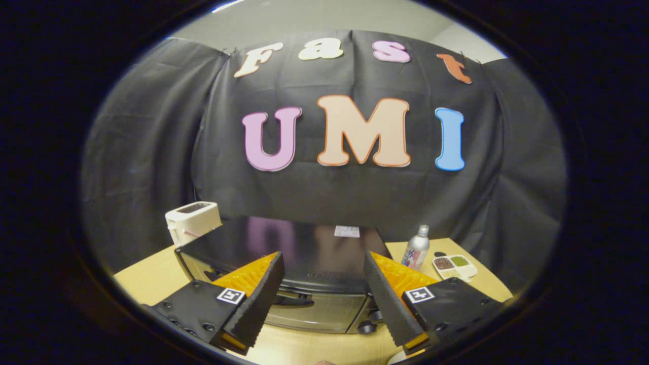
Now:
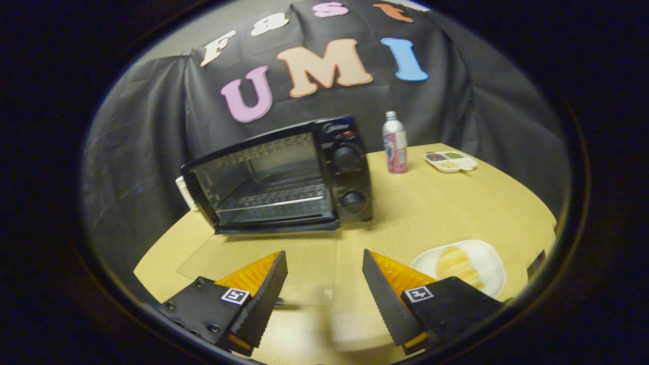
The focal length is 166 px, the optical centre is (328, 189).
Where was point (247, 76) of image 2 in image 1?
[276, 114]
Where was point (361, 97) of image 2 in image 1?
[391, 182]
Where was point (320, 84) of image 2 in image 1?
[353, 156]
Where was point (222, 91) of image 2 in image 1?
[244, 120]
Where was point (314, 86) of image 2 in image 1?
[346, 157]
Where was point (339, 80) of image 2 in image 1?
[376, 157]
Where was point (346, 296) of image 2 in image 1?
out of view
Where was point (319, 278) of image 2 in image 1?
out of view
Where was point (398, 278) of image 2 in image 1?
on the gripper
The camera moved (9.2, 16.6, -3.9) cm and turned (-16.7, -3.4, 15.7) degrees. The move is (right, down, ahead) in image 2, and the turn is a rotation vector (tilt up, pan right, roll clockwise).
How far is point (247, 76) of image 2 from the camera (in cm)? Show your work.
In image 1: (276, 114)
Lens distortion: too large to triangulate
Depth by eye ≈ 51.9 cm
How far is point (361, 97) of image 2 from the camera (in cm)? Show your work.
In image 1: (391, 182)
Lens distortion: too large to triangulate
Depth by eye ≈ 55.4 cm
